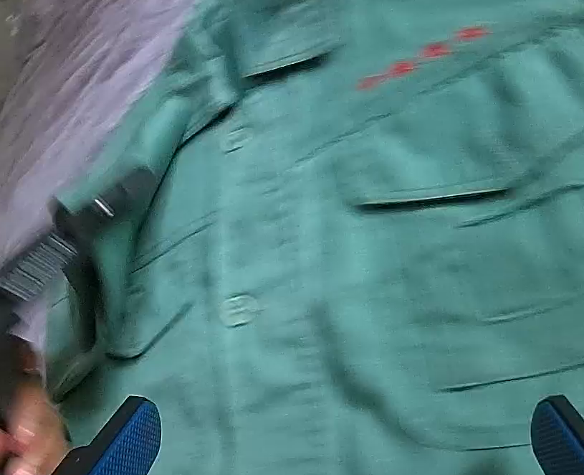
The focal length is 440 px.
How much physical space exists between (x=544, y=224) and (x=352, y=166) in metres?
0.097

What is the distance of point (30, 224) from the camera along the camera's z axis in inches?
22.27

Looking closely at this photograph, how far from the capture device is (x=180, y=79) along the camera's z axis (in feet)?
1.131

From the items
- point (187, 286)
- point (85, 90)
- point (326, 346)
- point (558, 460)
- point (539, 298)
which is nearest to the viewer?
point (558, 460)

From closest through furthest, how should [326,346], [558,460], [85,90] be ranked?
[558,460]
[326,346]
[85,90]

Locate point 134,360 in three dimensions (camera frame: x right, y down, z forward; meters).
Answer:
(-0.110, 0.082, 0.284)

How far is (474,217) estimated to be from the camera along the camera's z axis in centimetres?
16.4

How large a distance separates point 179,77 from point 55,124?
0.465 meters

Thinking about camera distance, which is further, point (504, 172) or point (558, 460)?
point (504, 172)

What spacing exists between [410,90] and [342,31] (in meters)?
0.077

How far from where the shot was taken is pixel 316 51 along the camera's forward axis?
0.849 feet

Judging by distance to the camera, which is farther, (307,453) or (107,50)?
(107,50)

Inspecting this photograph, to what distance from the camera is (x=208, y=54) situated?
13.13 inches

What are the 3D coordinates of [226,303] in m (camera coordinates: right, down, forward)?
(-0.036, 0.035, 0.238)

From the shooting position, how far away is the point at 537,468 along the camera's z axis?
0.358 feet

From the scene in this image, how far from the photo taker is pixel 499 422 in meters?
0.127

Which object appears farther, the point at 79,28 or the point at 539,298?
the point at 79,28

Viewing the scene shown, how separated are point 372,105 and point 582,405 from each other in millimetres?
168

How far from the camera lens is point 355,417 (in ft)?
0.541

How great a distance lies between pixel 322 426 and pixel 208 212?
0.153 metres

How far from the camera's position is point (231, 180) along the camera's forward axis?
27.1 cm

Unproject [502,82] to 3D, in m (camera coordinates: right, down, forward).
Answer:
(0.091, -0.071, 0.173)

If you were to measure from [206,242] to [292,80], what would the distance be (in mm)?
114
